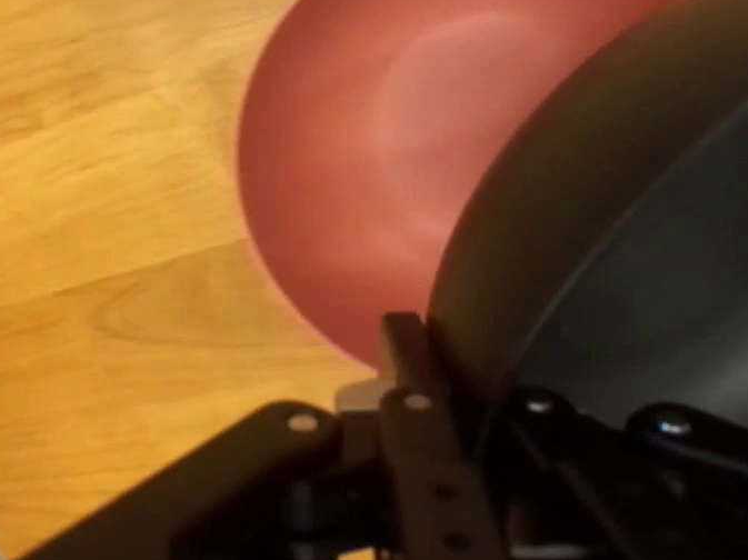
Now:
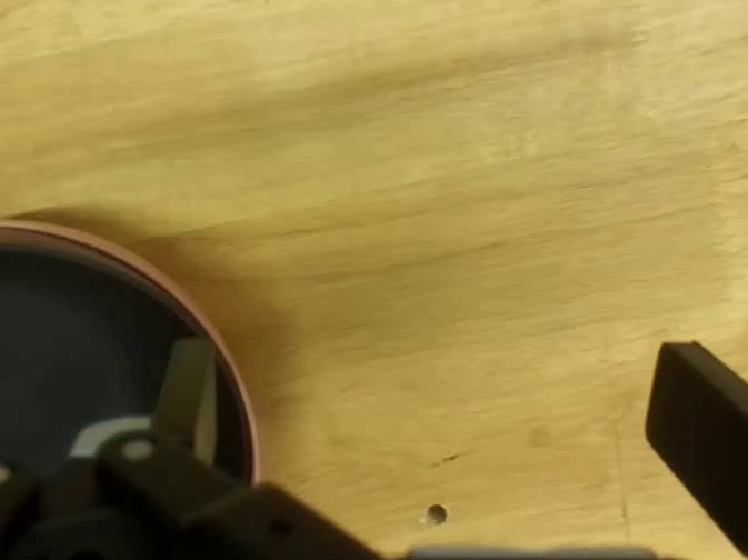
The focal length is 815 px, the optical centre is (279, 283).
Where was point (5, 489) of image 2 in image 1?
on the gripper
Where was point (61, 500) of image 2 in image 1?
on the gripper
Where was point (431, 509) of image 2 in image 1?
out of view
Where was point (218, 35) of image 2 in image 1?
out of view
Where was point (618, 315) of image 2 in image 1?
out of view
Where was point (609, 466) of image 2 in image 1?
out of view
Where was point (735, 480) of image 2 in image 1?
on the gripper
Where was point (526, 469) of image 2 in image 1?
out of view
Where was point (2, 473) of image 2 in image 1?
on the gripper
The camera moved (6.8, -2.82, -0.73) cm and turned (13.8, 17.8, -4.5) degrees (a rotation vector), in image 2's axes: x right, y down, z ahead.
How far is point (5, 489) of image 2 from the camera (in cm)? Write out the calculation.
Same point in image 1: it moves with the camera, so can't triangulate
Estimated depth ~ 10.5 cm
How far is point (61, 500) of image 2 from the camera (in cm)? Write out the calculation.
Same point in image 1: it moves with the camera, so can't triangulate
Estimated depth ~ 11.2 cm
